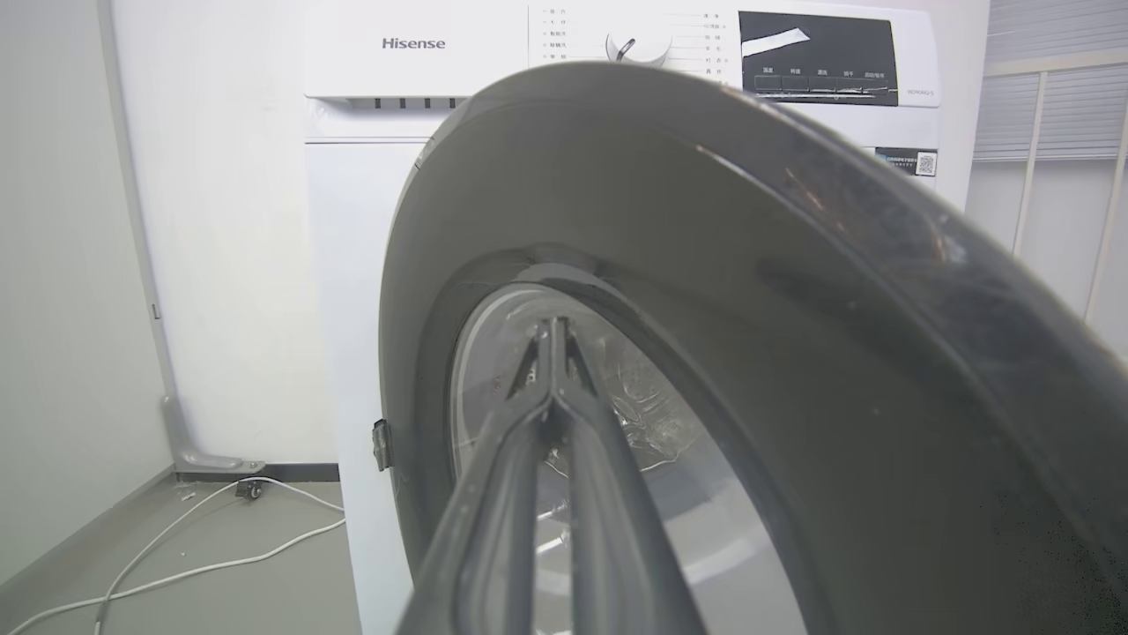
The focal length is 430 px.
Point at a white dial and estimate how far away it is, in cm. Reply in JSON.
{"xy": [640, 38], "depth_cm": 37.7}
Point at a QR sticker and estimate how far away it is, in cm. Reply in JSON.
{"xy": [926, 157], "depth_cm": 40.4}
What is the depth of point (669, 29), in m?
0.39
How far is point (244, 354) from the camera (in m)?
1.00
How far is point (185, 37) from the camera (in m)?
0.83
